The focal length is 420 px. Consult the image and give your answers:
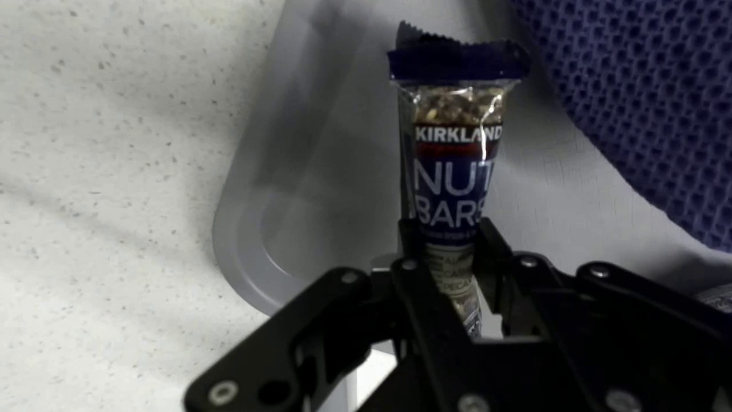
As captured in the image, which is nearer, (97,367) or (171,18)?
(171,18)

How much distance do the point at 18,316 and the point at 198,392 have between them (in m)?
0.248

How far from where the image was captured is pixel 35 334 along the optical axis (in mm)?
257

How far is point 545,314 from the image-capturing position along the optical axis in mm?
95

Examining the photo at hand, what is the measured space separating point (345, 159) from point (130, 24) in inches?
4.21

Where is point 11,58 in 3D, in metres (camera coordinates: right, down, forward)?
(-0.153, -0.061, 0.179)

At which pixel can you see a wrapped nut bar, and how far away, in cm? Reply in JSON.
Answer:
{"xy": [452, 183], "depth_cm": 14.0}

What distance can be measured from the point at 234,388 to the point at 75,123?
0.173 meters

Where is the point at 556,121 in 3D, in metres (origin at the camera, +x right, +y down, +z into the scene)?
(0.089, -0.038, 0.198)

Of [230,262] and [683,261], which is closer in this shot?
[230,262]

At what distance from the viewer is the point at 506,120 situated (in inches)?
7.76

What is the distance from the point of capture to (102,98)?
188 millimetres

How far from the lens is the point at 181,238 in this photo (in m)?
0.227

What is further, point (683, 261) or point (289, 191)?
point (683, 261)

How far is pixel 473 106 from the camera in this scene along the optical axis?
12.8cm

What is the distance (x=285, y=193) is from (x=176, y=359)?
14.8 cm

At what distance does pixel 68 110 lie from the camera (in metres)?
0.190

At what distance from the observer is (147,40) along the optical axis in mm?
177
